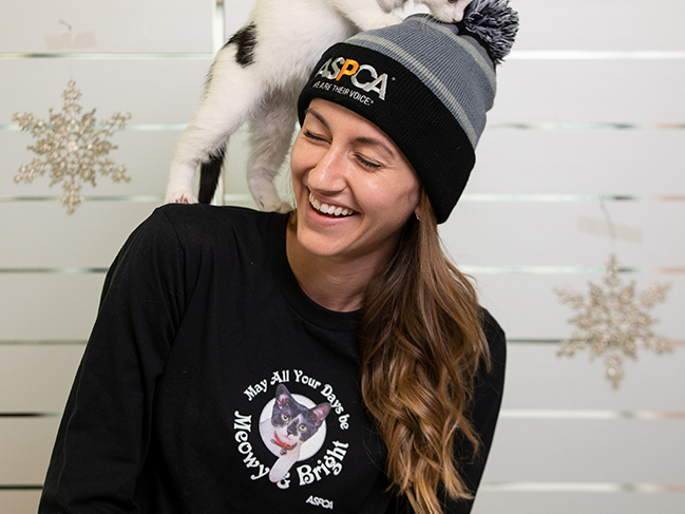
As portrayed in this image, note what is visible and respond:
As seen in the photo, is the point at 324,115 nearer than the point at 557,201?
Yes

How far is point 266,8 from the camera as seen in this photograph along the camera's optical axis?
116 cm

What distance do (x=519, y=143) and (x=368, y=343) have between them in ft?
3.05

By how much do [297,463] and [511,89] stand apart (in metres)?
1.15

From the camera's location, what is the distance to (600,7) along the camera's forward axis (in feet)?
5.99

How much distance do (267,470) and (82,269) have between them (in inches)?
36.3

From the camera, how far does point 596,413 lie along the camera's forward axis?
1930 mm

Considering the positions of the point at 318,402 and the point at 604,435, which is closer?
the point at 318,402

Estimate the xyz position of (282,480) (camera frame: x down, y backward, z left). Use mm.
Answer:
(332, -1081, 91)

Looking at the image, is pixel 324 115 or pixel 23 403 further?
pixel 23 403

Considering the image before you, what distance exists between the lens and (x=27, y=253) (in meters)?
1.75

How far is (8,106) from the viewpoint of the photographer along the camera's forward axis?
1708mm

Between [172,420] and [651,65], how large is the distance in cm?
148

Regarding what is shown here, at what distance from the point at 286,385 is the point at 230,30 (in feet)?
3.29

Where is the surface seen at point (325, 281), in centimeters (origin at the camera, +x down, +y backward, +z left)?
(4, -112, 3)

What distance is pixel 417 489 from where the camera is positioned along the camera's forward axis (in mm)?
1116

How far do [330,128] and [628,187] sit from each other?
44.8 inches

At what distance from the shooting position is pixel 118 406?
99cm

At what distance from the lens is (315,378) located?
3.60ft

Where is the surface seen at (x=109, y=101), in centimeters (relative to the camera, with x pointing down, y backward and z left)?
(-38, -173, 57)

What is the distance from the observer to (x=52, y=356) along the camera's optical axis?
178 cm
